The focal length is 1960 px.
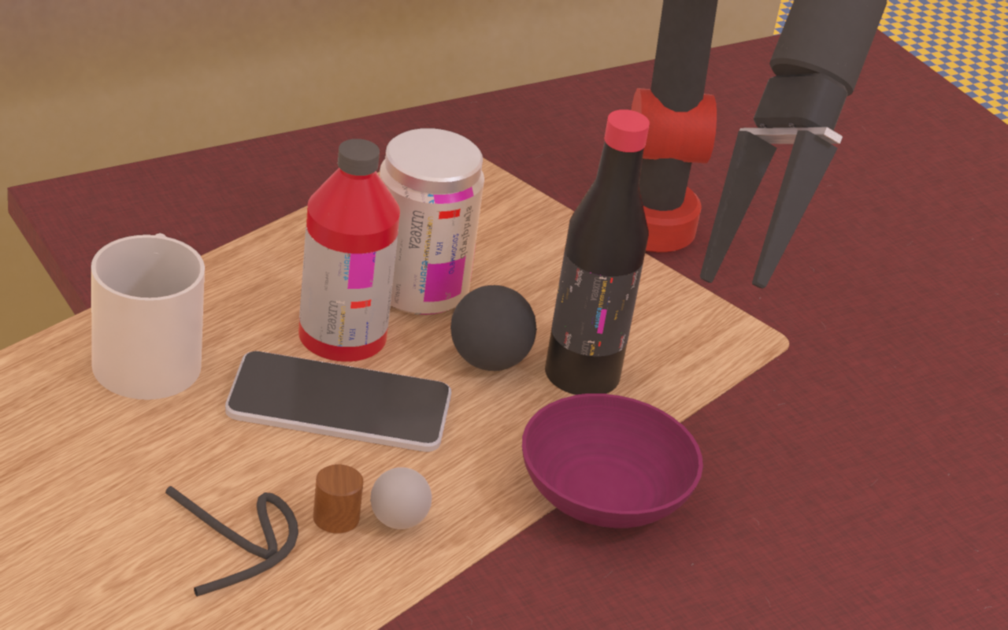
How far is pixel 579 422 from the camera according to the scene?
1.454 m

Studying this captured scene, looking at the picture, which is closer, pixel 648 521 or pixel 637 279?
pixel 648 521

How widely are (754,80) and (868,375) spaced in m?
0.468

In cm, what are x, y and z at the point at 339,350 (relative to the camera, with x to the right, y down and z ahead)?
(-12.6, 2.7, 150.6)

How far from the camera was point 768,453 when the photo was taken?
148.8 cm

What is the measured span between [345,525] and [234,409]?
0.144 meters

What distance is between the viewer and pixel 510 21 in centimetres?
202.9

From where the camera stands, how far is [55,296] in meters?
1.926

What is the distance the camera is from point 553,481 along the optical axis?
1.421 m

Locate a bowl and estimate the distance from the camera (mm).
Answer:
[611, 459], 1451 mm

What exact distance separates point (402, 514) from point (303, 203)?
422 millimetres

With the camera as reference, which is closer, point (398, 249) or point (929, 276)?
point (398, 249)

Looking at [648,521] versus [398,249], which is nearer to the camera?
[648,521]

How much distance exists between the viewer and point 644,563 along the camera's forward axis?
1374mm

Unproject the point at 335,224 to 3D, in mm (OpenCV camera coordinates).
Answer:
(-124, -66, 1443)

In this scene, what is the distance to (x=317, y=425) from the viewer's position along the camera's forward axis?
143.7 centimetres

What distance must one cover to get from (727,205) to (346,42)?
0.644 m

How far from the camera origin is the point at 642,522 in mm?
1366
